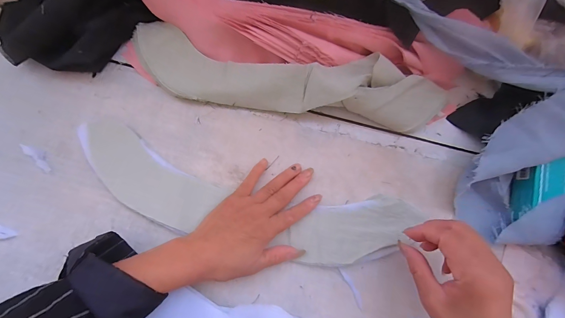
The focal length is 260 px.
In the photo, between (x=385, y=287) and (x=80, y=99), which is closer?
(x=385, y=287)

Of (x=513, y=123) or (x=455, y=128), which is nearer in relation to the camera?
(x=513, y=123)

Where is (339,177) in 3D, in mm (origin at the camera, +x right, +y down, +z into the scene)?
(74, 24, 333)

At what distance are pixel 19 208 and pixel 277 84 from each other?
0.35 metres

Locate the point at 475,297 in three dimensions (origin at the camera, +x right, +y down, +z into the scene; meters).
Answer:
(0.153, 0.110, 0.205)

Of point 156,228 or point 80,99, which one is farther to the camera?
point 80,99

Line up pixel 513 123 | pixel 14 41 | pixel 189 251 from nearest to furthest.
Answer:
pixel 189 251 < pixel 513 123 < pixel 14 41

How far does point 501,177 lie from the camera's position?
32.1cm

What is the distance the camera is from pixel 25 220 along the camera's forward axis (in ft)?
1.04

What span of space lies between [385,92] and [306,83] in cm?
9.9

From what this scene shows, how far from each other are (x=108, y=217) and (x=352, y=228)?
0.970 feet

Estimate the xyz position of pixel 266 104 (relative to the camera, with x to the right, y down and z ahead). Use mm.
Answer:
(-20, -72, 341)

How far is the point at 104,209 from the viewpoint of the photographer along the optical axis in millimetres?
318

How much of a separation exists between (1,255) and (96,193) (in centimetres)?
12.2

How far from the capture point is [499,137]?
301 mm

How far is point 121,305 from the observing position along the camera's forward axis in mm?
224

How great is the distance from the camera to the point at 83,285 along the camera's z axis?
223mm

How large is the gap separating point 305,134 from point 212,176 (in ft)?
0.44

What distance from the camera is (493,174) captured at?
0.969 ft

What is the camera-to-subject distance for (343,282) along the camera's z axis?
0.997 ft

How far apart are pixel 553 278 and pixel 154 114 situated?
0.53 meters

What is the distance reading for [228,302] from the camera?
302 millimetres

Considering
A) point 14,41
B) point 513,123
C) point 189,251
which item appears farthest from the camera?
point 14,41
